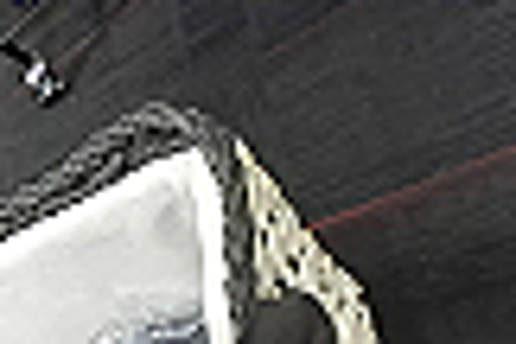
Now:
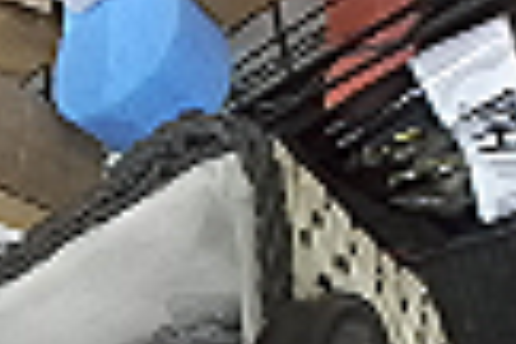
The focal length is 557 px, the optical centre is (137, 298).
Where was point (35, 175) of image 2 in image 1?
out of view
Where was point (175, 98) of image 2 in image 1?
out of view
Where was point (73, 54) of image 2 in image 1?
out of view
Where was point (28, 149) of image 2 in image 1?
out of view
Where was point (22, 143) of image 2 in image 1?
out of view
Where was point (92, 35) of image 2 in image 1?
out of view
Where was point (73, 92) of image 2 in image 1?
out of view
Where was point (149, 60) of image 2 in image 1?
out of view
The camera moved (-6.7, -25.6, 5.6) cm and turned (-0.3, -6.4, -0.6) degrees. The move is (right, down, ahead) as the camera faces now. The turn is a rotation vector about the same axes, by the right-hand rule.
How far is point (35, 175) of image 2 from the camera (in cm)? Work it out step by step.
Match in image 1: out of view, so can't triangulate
Depth ≈ 40.7 cm
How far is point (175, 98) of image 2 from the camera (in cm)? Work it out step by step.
Match in image 1: out of view, so can't triangulate
Depth ≈ 36.3 cm
